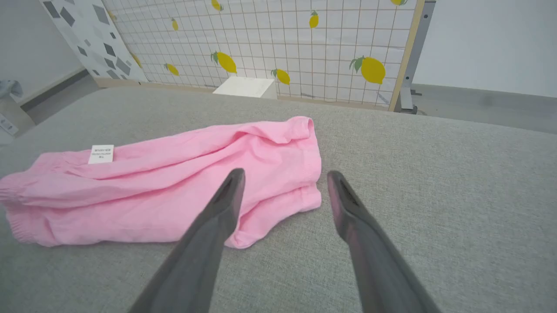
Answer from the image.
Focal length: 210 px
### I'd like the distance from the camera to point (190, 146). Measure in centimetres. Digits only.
25.5

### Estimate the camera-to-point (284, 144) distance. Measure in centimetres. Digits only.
25.8

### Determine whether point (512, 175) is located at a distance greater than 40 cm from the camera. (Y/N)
N

